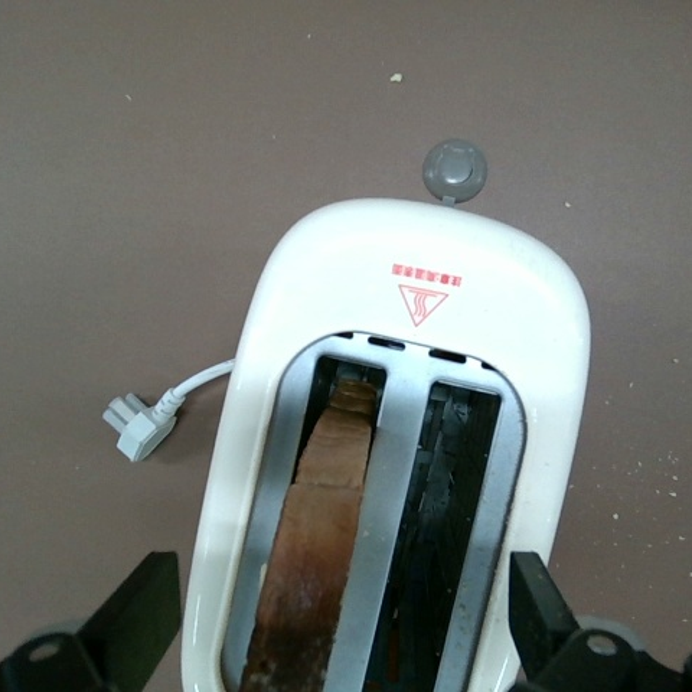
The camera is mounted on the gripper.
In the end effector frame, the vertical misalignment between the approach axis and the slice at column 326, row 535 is 2 cm up.
